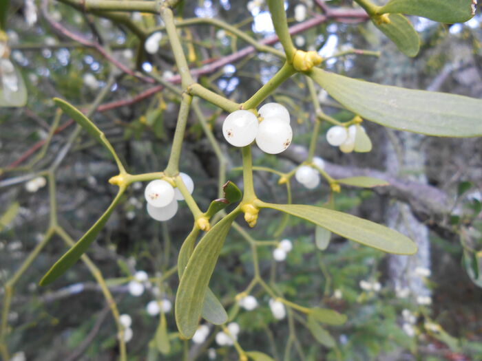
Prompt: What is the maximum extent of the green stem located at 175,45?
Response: 2.6 centimeters

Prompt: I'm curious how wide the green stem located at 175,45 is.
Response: 0.3 centimeters

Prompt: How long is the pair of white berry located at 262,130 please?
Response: 1.7 centimeters

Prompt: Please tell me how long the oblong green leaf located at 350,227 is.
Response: 3.5 centimeters

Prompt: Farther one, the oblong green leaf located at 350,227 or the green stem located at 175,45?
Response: The green stem

